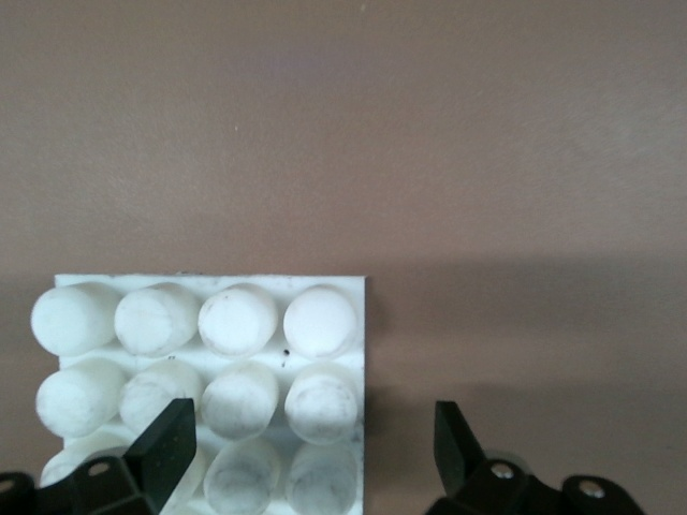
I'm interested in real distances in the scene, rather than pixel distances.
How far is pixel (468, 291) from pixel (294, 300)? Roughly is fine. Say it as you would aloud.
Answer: Seven centimetres.
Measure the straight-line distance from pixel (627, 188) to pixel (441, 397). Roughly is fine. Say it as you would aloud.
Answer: Eleven centimetres.
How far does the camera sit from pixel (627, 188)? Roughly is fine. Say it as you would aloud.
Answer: Sixteen centimetres.
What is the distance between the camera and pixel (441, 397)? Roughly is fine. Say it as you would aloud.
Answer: Seventeen centimetres.
